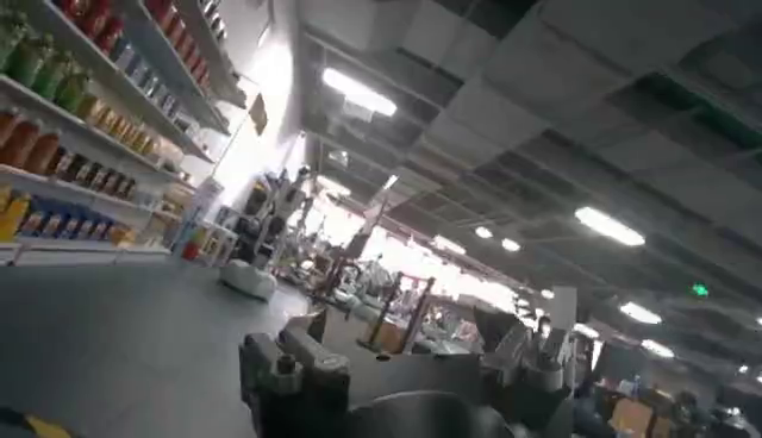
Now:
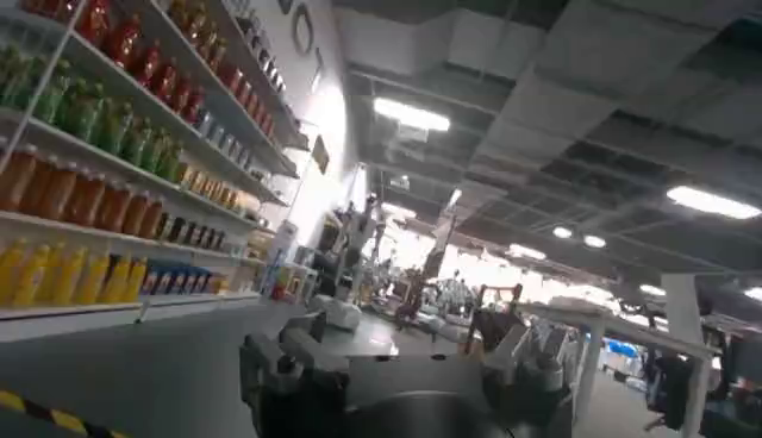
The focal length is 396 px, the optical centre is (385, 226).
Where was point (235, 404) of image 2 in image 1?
[114, 365]
